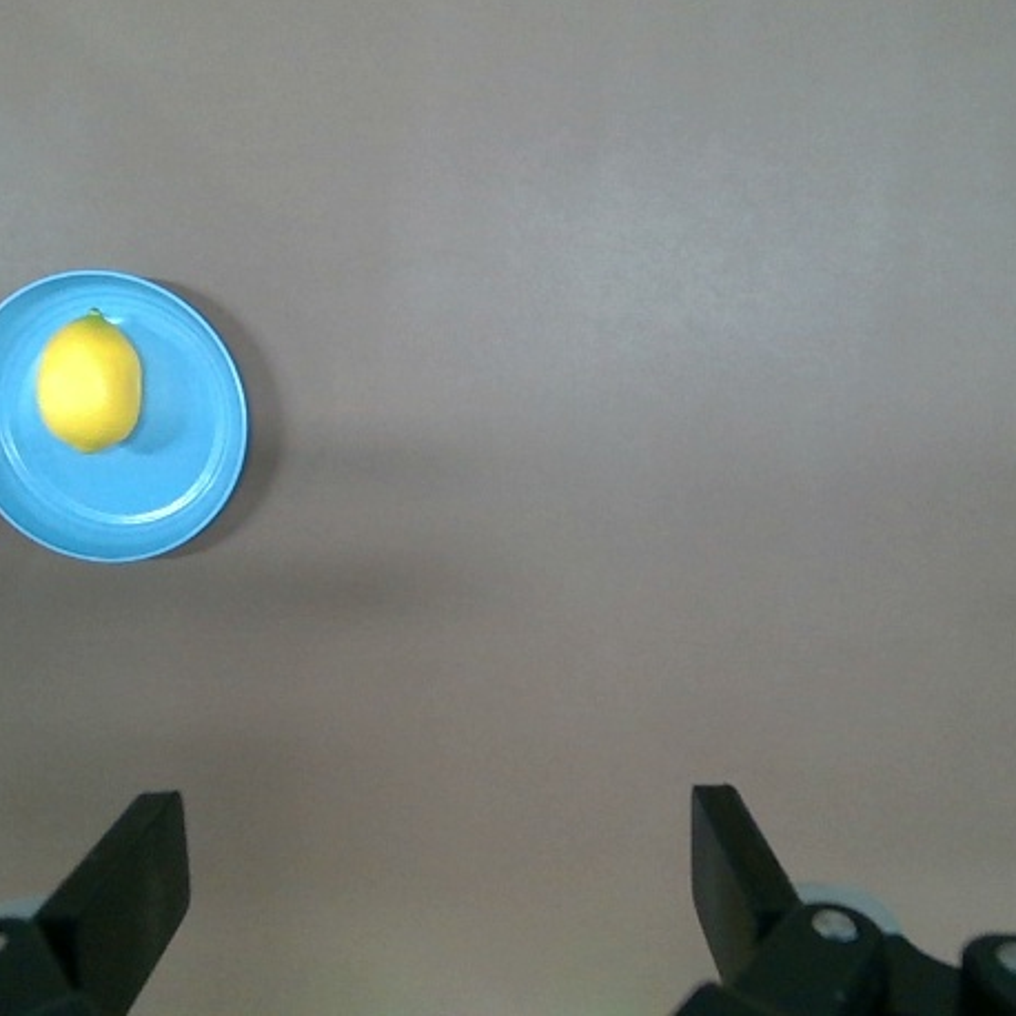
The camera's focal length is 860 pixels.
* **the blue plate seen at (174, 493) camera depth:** 59.6 centimetres
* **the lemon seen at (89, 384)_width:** 6.7 centimetres
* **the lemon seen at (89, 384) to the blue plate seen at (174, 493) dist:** 9.9 centimetres
